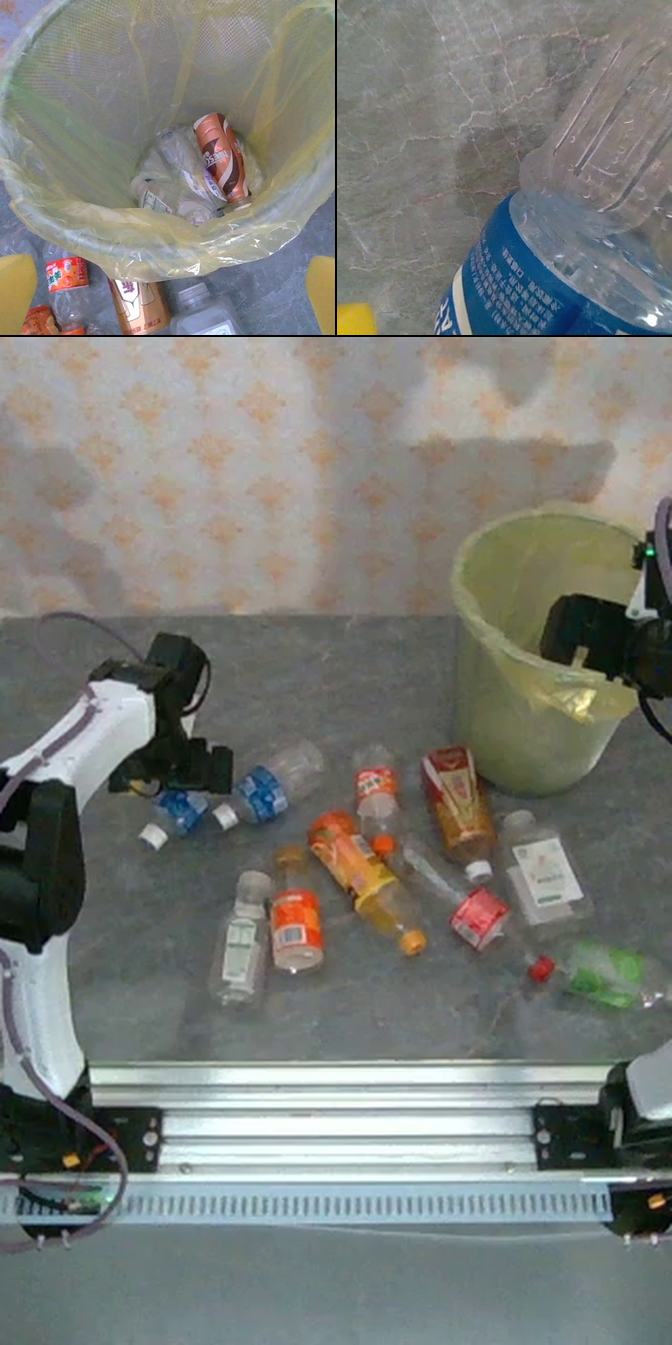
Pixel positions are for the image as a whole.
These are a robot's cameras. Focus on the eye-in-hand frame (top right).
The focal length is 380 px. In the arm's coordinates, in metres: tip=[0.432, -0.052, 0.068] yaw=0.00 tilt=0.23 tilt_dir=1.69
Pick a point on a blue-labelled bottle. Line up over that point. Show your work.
Blue-labelled bottle: at (570, 305)
Going straight down, the gripper lands at: (560, 311)
Gap right in the picture ≈ 0.003 m
Gap up in the picture ≈ 0.008 m
Picture right, in the arm's axes = (cos(yaw), sin(yaw)) = (cos(0.00), sin(0.00)) = (1.000, 0.000)
Picture up, in the arm's axes = (-sin(yaw), cos(yaw)) = (0.000, 1.000)
Move = gap right × picture right + gap up × picture up = 0.003 × (1.000, 0.000) + 0.008 × (0.000, 1.000) = (0.003, 0.008) m
Goal = tip + move = (0.432, -0.052) + (0.003, 0.008) = (0.435, -0.044) m
Length of the move = √(0.003² + 0.008²) = 0.009 m
Lined up before the move (within 0.02 m)? 0.009 < 0.02, so yes
